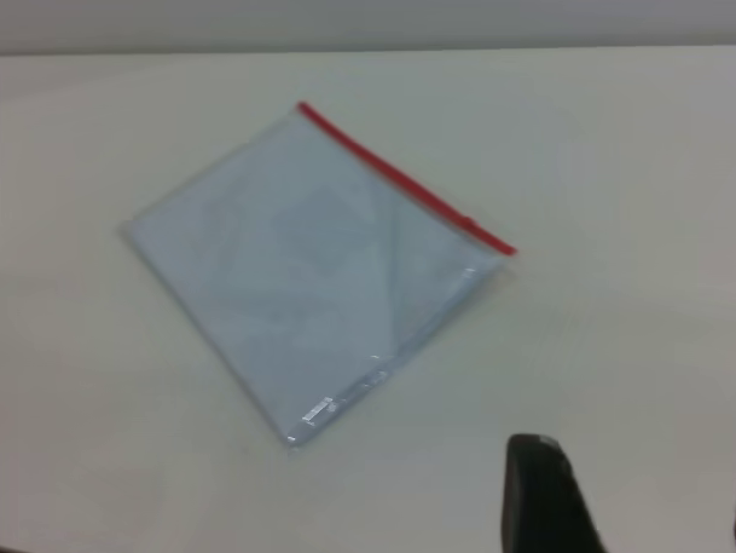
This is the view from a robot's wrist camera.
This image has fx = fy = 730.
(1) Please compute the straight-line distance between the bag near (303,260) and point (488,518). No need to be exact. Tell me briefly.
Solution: Best guess: 27 centimetres.
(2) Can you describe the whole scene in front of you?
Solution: A flat, clear plastic pouch with a red strip along one edge lies at an angle on a pale, whitish surface. A dark object, probably part of the gripper, pokes in at the bottom right. A grey band runs across the top of the view, and the rest of the surface looks mostly bare.
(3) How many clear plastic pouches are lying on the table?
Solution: Just one.
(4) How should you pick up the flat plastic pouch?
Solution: Pinch it gently by an edge.
